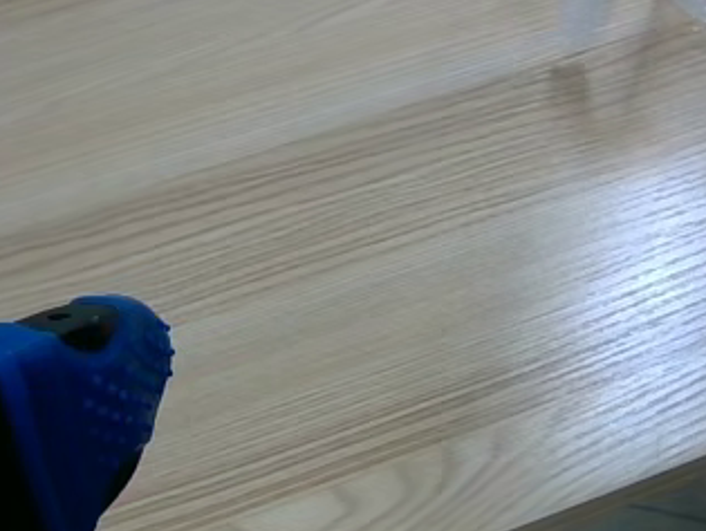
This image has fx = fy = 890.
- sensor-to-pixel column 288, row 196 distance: 38 cm.
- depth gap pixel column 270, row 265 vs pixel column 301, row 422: 5 cm.
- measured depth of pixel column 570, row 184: 35 cm.
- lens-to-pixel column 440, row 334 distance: 32 cm.
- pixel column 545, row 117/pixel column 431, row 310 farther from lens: Pixel column 545, row 117.
